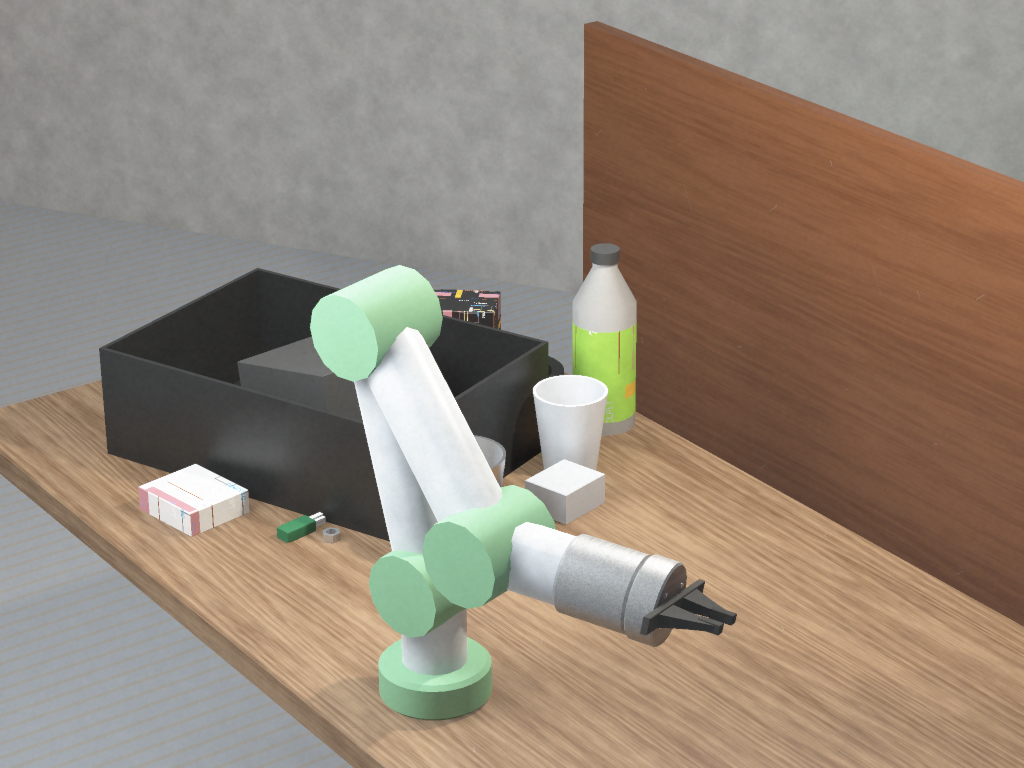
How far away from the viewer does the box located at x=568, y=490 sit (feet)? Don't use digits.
eight feet
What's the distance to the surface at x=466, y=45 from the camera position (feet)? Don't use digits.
seventeen feet
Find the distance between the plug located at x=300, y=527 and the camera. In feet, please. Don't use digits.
eight feet
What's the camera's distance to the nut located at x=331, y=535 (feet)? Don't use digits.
eight feet
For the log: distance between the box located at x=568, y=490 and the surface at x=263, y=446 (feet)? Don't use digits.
one foot
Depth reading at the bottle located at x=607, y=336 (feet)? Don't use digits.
nine feet
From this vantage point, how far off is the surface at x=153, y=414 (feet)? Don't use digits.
nine feet
